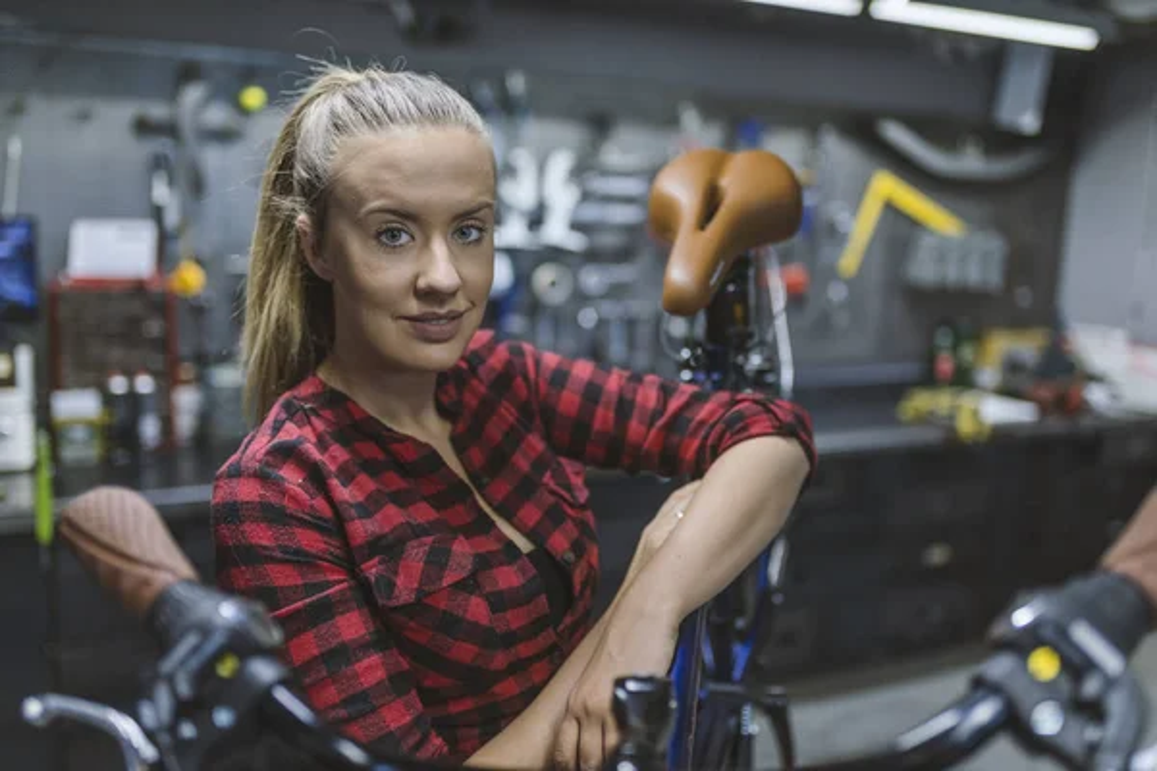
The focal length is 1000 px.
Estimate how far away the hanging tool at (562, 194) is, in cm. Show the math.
Edges: (562, 148), (562, 249)
Physical size across the view ≈ 30.4 cm
Size in pixels = 249 - 148 = 101 px
Depth = focal length × physical size / size in pixels = 1000 × 30.4 / 101 = 301.0 cm
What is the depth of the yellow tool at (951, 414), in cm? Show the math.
Edges: (899, 400), (991, 430)
Physical size across the view ≈ 31.6 cm
Size in pixels = √((991 - 899)² + (430 - 400)²) = 97 px
Depth = focal length × physical size / size in pixels = 1000 × 31.6 / 97 = 325.8 cm
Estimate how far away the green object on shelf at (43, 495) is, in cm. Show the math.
Edges: (43, 429), (43, 546)
Physical size across the view ≈ 19.0 cm
Size in pixels = 546 - 429 = 117 px
Depth = focal length × physical size / size in pixels = 1000 × 19.0 / 117 = 162.4 cm
